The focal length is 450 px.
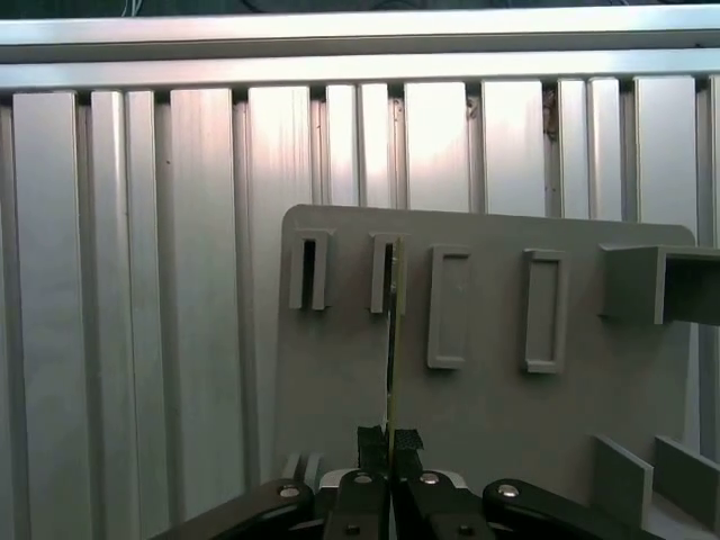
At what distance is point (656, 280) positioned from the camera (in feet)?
0.597

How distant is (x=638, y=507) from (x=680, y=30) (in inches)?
9.14

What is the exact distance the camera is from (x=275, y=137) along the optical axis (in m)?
0.226

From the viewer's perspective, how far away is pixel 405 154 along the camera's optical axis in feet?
0.747

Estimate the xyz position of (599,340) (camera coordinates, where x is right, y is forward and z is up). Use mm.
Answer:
(120, 221, -32)

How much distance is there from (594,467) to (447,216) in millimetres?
145

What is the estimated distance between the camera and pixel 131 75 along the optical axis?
0.224 m

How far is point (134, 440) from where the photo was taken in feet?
0.744

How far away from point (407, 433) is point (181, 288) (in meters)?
0.138

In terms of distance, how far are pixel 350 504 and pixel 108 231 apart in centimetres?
19.2

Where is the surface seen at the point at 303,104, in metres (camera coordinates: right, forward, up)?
(-0.028, 0.226, 0.088)

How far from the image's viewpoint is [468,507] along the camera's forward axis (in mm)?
100

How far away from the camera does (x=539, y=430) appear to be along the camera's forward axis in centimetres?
22.1

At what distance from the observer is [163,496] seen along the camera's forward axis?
0.745 feet

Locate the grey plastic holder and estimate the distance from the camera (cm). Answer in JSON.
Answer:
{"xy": [484, 416], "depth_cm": 22.0}
